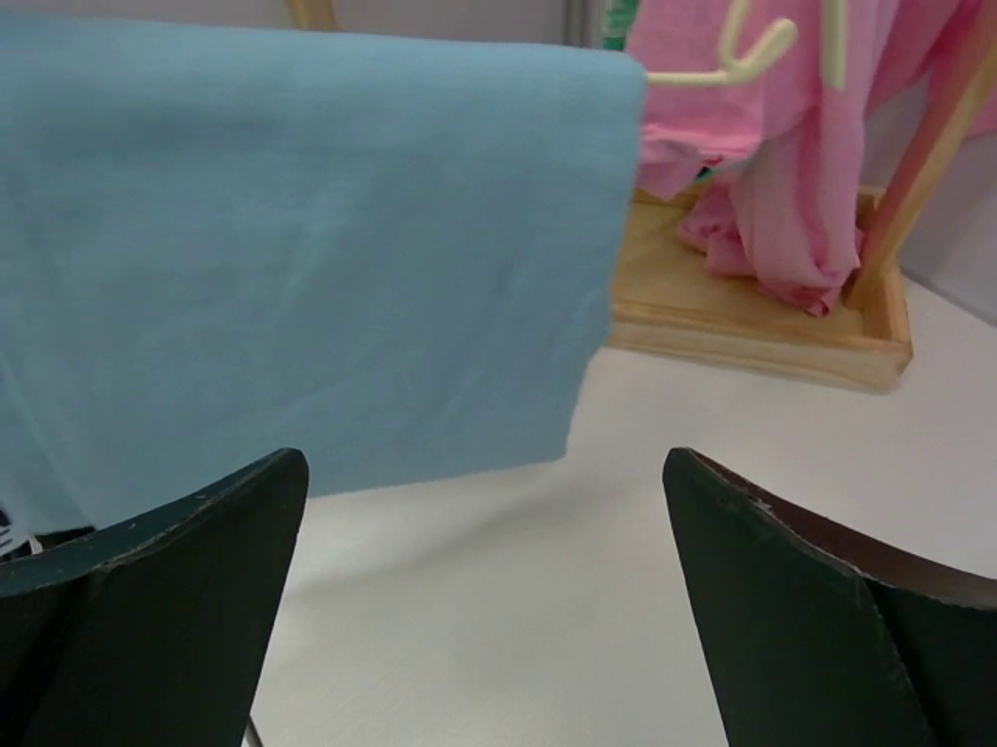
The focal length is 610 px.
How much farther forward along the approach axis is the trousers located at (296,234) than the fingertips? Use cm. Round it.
11

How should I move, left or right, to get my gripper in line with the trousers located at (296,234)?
left

